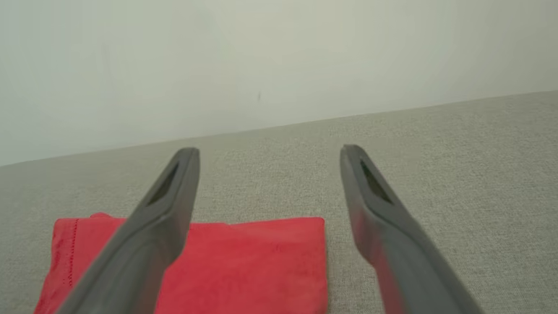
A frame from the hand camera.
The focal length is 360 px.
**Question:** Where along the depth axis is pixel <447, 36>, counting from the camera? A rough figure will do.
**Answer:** approximately 22 in

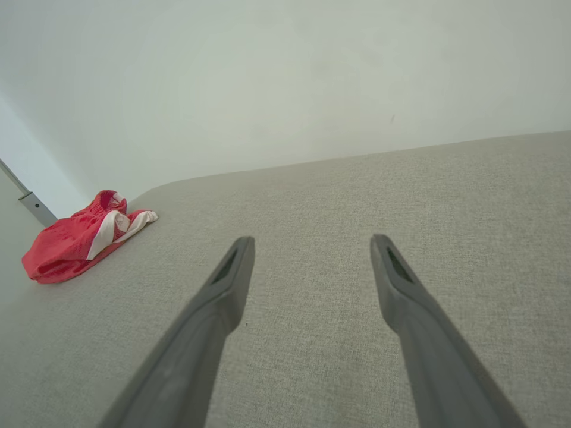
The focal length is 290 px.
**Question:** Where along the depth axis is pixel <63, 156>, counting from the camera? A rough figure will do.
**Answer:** approximately 41 in

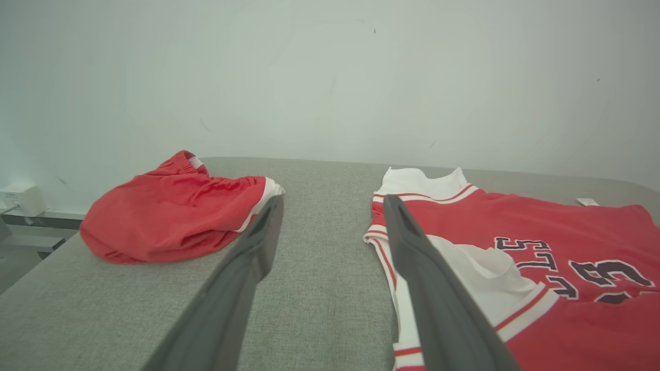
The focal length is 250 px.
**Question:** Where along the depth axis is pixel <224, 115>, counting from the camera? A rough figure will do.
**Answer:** approximately 24 in

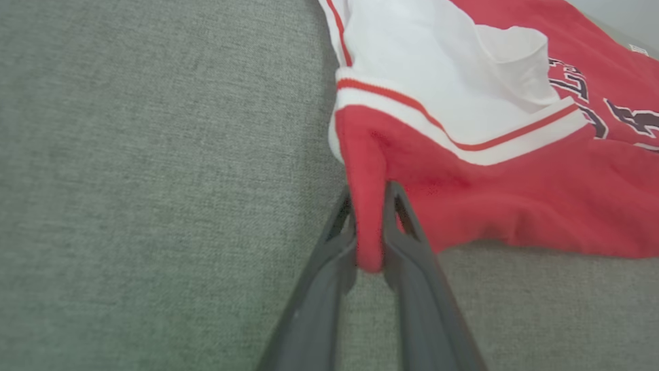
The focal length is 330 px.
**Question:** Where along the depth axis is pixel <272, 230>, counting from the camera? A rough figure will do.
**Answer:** approximately 5 in

